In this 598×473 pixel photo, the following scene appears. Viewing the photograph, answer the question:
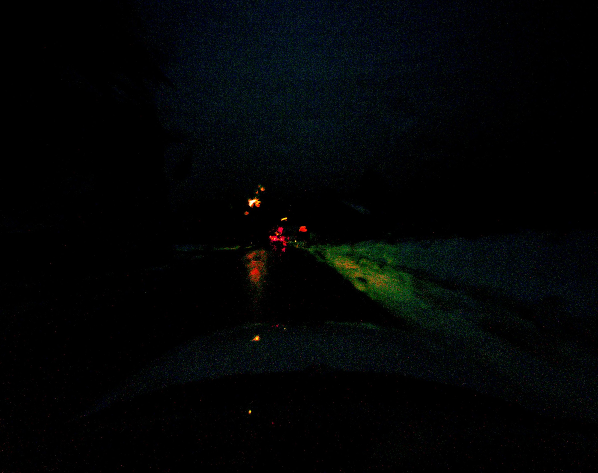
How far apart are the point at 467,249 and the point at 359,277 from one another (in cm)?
1010

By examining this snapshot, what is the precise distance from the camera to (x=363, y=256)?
1308 centimetres

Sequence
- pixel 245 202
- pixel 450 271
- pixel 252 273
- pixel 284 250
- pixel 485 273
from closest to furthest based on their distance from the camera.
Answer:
pixel 485 273, pixel 450 271, pixel 252 273, pixel 284 250, pixel 245 202

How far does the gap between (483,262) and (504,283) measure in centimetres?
379

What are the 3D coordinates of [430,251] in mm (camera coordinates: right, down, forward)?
(8034, 1000, 14090)

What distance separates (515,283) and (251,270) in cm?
874

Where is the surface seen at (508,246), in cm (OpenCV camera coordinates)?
(1237, 65, 1348)

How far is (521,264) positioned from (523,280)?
255cm

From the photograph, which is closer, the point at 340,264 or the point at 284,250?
the point at 340,264

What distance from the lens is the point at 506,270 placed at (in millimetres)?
6707

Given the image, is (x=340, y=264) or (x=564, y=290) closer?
(x=564, y=290)

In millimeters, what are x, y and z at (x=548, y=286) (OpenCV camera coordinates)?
(5345, 1110, 4880)

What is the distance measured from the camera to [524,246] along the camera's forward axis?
42.5 feet

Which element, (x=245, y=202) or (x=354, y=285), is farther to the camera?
(x=245, y=202)

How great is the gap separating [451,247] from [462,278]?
10.0 metres

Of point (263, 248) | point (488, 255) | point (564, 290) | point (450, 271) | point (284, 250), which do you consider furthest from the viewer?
point (263, 248)

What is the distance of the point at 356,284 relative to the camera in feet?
22.6

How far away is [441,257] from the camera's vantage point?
11.0 m

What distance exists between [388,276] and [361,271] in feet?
5.27

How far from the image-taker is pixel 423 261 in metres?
10.1

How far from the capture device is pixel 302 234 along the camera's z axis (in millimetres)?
31149

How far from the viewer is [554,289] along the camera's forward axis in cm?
468

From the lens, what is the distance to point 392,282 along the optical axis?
253 inches
